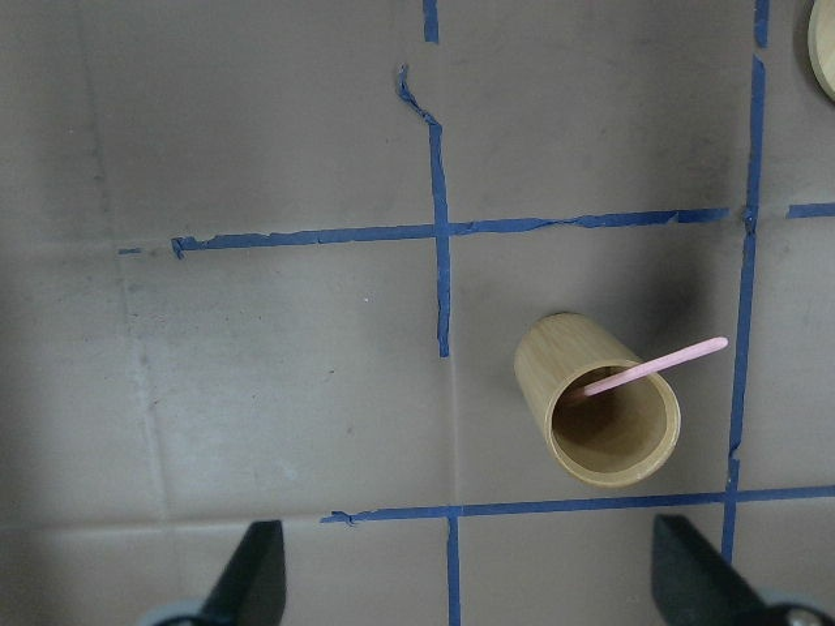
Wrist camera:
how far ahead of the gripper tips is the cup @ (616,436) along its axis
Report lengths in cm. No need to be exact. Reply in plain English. The fingertips would come level with the cup @ (616,436) after a forward move of 26 cm.
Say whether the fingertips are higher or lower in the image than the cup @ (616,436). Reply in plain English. In the image, the fingertips appear lower than the cup @ (616,436).
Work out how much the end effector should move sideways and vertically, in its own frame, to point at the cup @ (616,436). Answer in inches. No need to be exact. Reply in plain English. The sideways and vertical offset from the gripper's axis to the cup @ (616,436) is 5 in to the right and 2 in down.
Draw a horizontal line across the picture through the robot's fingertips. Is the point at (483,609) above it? No.
